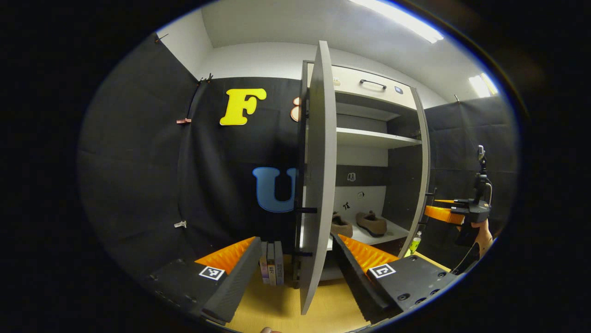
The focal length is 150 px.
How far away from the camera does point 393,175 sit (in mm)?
654

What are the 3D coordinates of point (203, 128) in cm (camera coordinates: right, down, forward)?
(-61.1, -30.6, 81.1)

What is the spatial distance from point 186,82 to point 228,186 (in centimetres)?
90.2

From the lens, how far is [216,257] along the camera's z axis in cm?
9.0

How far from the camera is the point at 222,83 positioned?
2.722 ft

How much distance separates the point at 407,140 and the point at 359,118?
0.322 meters

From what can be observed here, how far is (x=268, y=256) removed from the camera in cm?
55.6

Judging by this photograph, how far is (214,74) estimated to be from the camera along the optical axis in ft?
2.676

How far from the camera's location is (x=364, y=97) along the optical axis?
453mm

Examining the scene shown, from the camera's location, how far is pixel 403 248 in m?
0.448

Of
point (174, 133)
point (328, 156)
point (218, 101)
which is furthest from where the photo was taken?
point (218, 101)

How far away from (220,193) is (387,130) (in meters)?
1.114

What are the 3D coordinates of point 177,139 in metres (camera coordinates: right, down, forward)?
(-0.752, -0.211, 0.709)

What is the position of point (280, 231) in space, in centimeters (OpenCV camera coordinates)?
(-11.0, 51.7, 99.4)

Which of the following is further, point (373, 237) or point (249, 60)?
point (249, 60)

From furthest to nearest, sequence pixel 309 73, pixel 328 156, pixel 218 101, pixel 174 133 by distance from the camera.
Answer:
pixel 218 101 > pixel 174 133 > pixel 309 73 > pixel 328 156

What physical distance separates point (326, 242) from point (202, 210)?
945mm

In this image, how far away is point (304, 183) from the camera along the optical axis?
45.8 cm

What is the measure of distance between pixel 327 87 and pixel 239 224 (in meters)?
1.032

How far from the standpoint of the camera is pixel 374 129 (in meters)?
0.700

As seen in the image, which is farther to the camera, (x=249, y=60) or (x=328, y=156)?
(x=249, y=60)

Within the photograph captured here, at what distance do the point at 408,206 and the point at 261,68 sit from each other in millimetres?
1417

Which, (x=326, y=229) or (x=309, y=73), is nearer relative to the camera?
(x=326, y=229)
